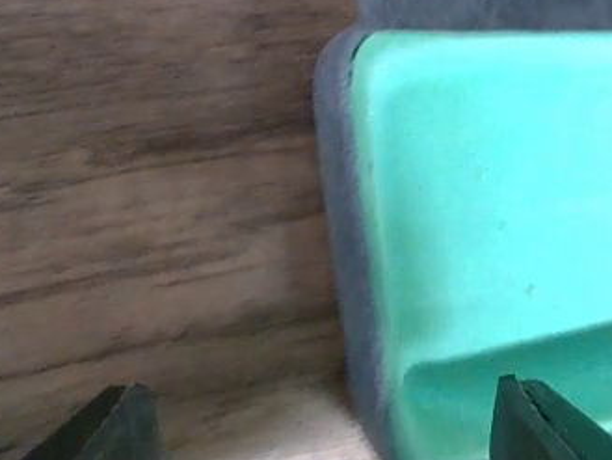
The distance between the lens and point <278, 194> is 4 in.
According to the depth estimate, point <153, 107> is 4 in from the camera.
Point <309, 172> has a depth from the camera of 4 in.
